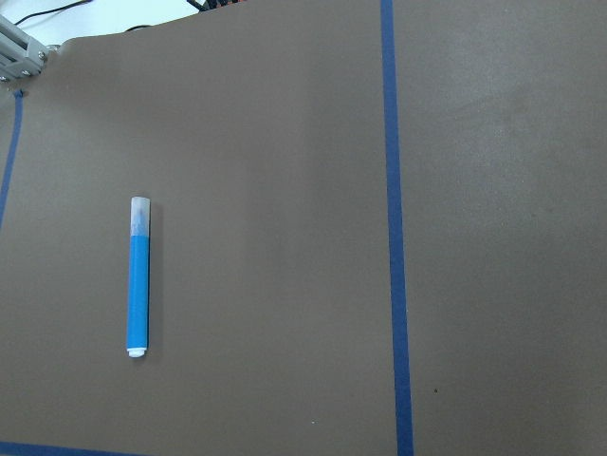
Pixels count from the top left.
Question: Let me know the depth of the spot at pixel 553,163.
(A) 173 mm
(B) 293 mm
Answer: (B) 293 mm

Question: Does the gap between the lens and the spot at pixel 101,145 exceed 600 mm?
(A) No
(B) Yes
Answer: (A) No

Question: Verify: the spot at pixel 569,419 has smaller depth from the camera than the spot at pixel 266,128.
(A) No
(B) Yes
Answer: (B) Yes

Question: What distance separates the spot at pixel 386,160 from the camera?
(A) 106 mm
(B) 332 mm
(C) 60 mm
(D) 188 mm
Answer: (B) 332 mm

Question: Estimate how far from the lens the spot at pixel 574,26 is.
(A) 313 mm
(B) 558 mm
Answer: (A) 313 mm

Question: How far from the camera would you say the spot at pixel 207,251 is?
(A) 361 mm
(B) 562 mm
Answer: (A) 361 mm

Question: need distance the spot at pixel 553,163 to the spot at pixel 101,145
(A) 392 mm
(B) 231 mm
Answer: (A) 392 mm

